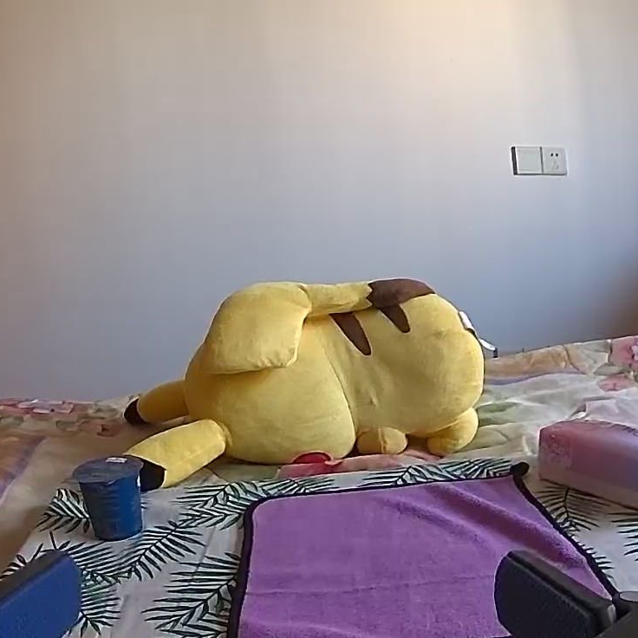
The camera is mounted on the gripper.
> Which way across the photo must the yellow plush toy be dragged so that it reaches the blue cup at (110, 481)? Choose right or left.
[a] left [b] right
[a] left
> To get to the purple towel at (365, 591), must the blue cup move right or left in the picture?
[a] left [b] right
[b] right
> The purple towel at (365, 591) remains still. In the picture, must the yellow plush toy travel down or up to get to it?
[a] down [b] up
[a] down
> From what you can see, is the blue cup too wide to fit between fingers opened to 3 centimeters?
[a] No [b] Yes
[b] Yes
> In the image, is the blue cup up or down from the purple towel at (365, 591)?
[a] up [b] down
[a] up
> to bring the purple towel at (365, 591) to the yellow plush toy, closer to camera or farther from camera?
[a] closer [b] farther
[b] farther
